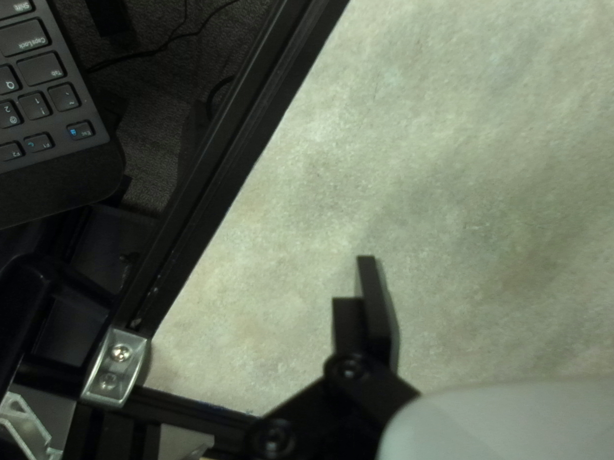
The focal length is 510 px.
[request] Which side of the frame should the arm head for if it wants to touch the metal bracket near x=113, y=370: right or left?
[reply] Left
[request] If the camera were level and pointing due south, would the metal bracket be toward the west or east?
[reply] East
